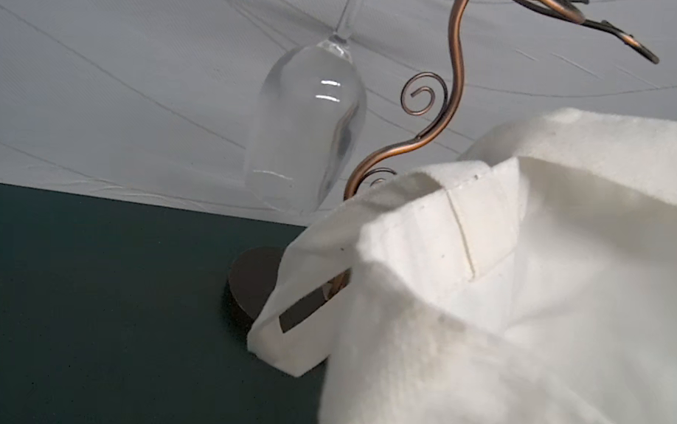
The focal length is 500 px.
Roughly how far is the point at <26, 137> from the point at <23, 16> in the actual scene? Reply in plain English. Answer: I'd say 0.105 m.
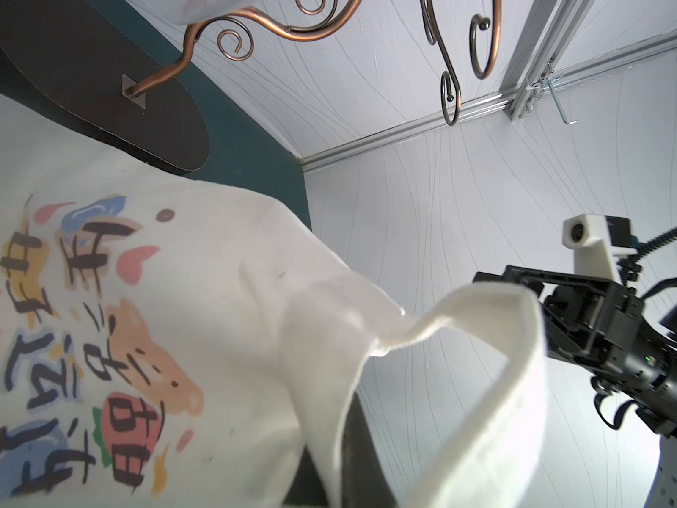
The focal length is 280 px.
Roughly how far is the point at <104, 28> from the point at <601, 321> in the actual scene? Reply in plain English. Answer: I'd say 0.496 m.
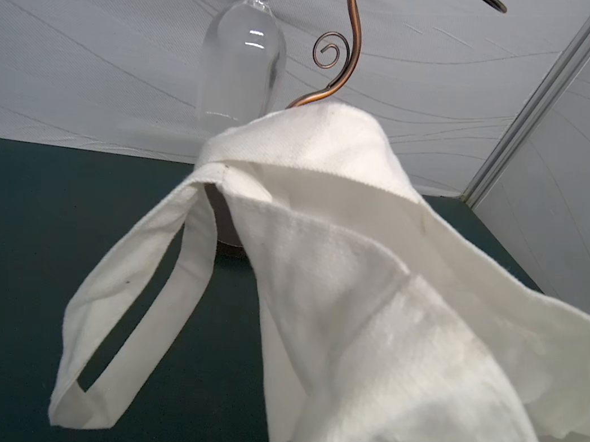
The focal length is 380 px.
Roughly how far is the point at <50, 441> from the point at <17, 424> in the actual scene? Reply in plain English. Answer: I'd say 0.026 m.
